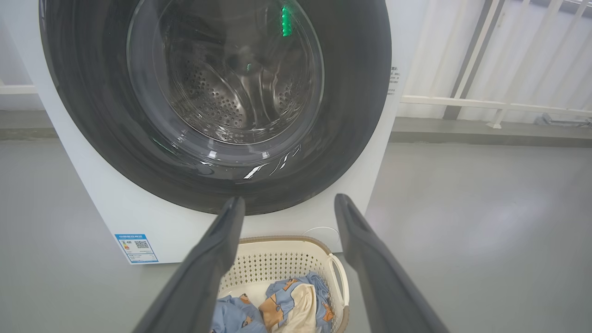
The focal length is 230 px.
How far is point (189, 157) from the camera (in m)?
0.404
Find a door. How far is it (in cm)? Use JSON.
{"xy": [360, 115], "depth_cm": 36.1}
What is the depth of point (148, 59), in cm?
33.5
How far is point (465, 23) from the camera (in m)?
1.056
